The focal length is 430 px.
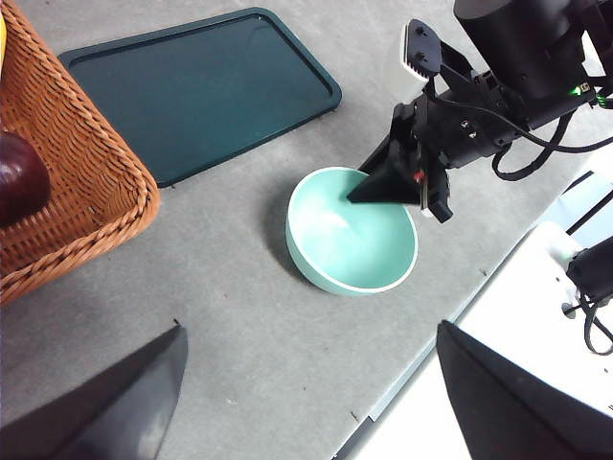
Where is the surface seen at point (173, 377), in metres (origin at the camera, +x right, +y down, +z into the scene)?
(-0.035, 0.037, 0.111)

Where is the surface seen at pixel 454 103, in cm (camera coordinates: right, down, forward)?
(10.5, -9.5, 32.5)

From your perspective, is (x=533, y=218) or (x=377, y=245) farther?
(x=533, y=218)

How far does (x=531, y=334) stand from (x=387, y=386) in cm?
18.2

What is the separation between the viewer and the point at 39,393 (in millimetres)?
282

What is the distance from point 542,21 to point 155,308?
322mm

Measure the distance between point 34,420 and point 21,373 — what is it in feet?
0.85

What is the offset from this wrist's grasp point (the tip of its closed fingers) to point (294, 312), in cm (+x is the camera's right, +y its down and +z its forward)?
(-1.8, 4.1, 24.9)

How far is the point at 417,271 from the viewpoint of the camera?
1.448 feet

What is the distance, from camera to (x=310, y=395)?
0.34 metres

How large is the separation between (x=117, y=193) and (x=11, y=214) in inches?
2.63

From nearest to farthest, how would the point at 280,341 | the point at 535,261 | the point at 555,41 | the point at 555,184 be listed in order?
the point at 555,41
the point at 280,341
the point at 535,261
the point at 555,184

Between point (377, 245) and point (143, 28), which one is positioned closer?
point (377, 245)

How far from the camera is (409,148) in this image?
376 millimetres

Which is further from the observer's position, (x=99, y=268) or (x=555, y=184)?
(x=555, y=184)

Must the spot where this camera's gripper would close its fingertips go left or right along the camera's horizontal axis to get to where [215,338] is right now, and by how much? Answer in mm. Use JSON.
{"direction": "left", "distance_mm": 77}

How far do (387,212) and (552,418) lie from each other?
33.9 centimetres

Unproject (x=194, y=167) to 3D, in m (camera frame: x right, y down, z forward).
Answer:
(-0.109, -0.058, 0.400)

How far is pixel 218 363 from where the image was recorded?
0.33 m

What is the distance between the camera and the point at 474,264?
1.552ft

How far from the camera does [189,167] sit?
39.8cm

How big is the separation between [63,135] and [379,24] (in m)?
0.47

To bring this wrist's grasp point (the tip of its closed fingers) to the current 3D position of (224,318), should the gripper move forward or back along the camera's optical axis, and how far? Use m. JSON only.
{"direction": "forward", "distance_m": 0.225}

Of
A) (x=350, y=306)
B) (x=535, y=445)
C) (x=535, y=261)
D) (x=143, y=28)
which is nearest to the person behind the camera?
(x=535, y=445)

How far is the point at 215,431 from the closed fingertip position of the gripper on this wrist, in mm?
228

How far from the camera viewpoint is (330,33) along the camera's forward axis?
577mm

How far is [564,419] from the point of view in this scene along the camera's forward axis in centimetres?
7.4
